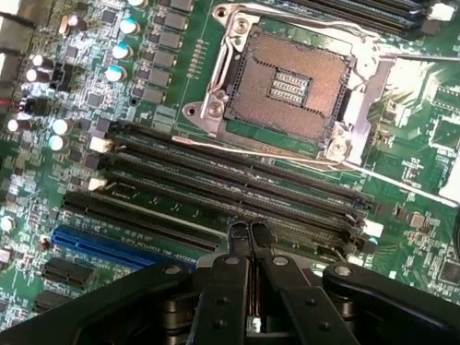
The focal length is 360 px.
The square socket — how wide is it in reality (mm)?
Around 58 millimetres across.
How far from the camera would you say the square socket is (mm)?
197 millimetres or so.
